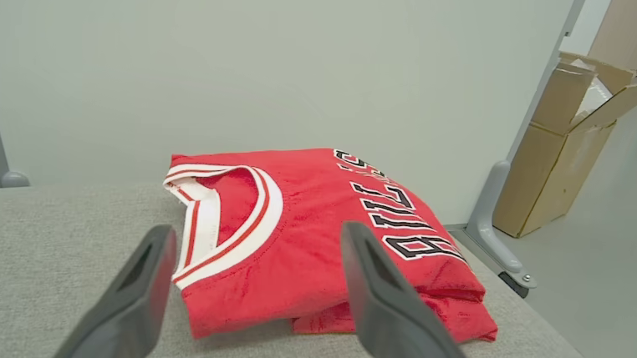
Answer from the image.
### Depth to the garment @ column 309, row 239, please. Use cm. Leave out the unit.
26.8

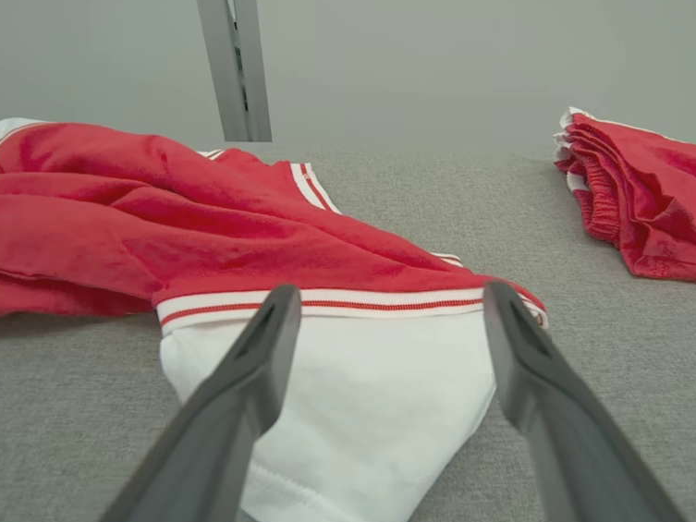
### Depth to the white sleeve @ column 355, row 411, please. Use cm. Leave out the unit.
16.2

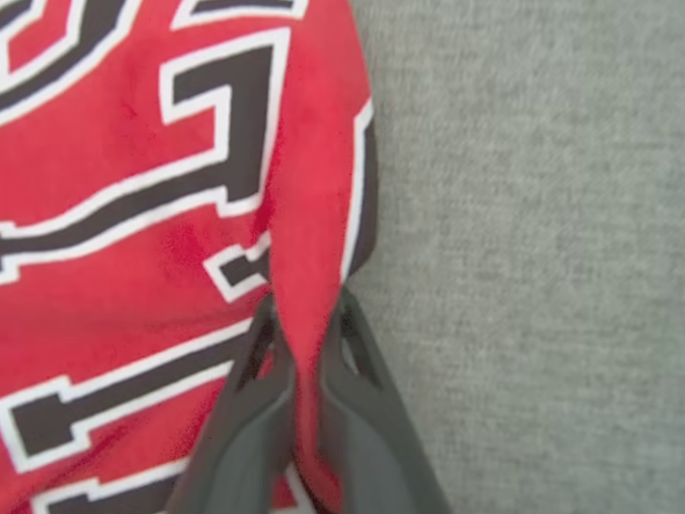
### Depth to pixel column 452, row 352, please. Use cm. Leave out the unit.
11.5

